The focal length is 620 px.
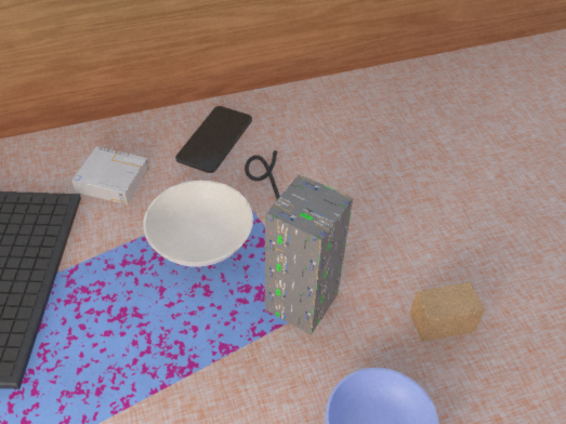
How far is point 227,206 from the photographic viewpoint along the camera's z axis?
0.891m

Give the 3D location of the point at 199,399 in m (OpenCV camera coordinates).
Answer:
(-0.097, 0.218, 0.723)

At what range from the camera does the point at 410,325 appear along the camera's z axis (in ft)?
2.610

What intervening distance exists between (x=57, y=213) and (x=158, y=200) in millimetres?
147

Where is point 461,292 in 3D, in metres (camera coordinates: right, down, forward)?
(0.218, 0.098, 0.768)

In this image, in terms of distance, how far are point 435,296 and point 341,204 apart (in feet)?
0.622

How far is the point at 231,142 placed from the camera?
3.275ft

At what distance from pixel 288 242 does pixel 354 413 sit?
0.214m

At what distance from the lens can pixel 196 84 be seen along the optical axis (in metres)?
1.193

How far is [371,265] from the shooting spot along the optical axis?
85.5 centimetres

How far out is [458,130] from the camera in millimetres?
1041

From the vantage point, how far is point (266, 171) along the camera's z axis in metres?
0.960

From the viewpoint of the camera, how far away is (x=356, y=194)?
941mm

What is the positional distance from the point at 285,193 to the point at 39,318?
35.6cm
